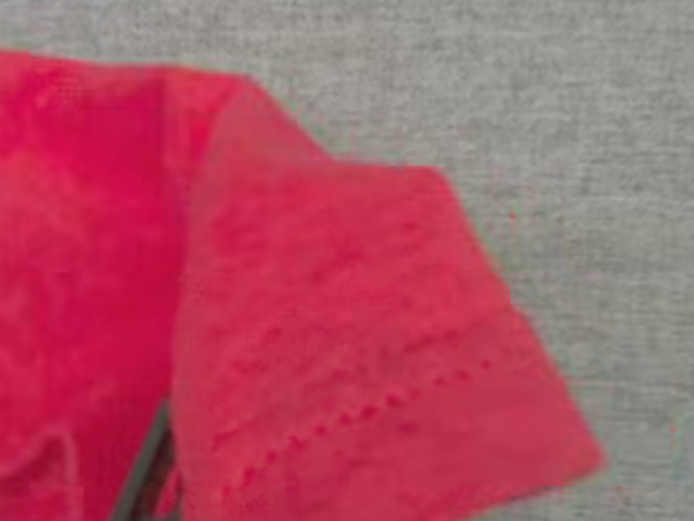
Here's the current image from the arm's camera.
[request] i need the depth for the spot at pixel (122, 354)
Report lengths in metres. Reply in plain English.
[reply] From the lens, the spot at pixel (122, 354) is about 0.144 m away.
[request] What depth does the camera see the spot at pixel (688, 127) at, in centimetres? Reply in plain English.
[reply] The spot at pixel (688, 127) sits 14.4 cm from the camera.
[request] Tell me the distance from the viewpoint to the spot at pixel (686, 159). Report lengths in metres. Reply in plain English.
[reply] In camera coordinates, the spot at pixel (686, 159) has a depth of 0.144 m.
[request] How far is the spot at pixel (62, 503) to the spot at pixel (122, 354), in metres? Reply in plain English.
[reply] Measured in 3D, the distance from the spot at pixel (62, 503) to the spot at pixel (122, 354) is 0.031 m.
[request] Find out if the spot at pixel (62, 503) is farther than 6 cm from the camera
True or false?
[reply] true
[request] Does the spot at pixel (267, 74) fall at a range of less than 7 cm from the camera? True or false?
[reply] false
